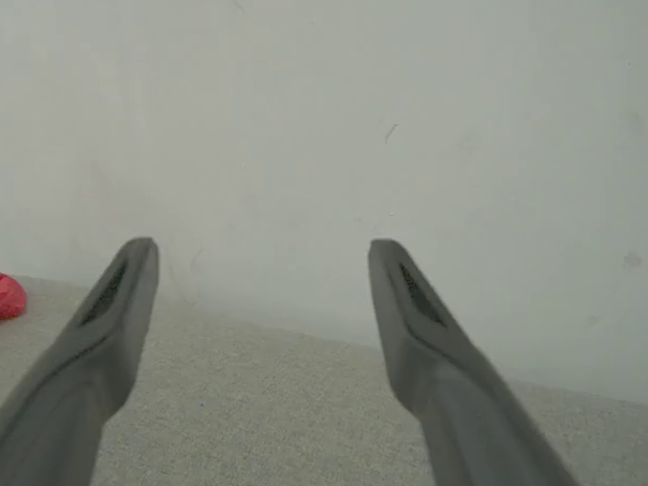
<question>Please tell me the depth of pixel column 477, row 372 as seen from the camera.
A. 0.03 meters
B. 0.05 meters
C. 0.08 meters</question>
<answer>C</answer>
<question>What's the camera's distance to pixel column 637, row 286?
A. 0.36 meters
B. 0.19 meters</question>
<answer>A</answer>
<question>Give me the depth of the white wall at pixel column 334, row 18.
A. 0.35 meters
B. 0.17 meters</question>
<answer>A</answer>
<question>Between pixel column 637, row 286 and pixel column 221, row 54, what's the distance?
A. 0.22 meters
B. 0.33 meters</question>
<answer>B</answer>
